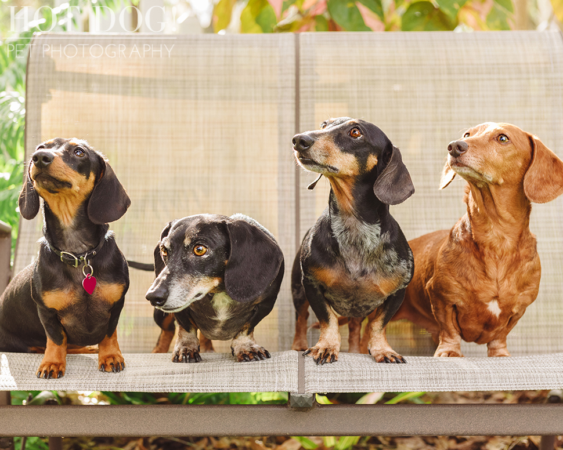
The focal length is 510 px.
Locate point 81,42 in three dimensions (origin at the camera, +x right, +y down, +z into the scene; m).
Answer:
(-0.99, -0.90, 2.49)

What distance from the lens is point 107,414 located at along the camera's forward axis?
1387mm

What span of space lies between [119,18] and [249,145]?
77.6 inches

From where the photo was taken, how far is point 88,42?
98.7 inches

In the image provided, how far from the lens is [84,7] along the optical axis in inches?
137

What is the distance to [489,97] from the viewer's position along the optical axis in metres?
2.46

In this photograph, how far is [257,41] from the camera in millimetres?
2535

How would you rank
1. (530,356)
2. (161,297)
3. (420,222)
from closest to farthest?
(161,297) < (530,356) < (420,222)

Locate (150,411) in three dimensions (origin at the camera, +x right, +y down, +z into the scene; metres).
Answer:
(-0.36, 0.51, 1.39)

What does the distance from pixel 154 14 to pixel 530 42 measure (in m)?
2.58

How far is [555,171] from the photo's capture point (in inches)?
64.7

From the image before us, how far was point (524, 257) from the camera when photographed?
171cm

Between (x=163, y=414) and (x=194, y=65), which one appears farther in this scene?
(x=194, y=65)

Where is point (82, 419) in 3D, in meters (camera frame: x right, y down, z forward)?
(-0.55, 0.53, 1.38)

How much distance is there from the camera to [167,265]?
4.84 feet

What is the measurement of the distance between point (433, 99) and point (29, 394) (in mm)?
2296

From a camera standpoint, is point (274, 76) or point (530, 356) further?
point (274, 76)

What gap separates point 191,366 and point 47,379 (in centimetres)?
40

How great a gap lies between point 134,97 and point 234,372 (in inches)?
62.4

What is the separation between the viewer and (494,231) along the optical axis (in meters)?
1.70

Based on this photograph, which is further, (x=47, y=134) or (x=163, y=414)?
(x=47, y=134)

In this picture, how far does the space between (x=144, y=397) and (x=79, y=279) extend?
1169mm

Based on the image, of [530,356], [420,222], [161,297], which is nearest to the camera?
[161,297]
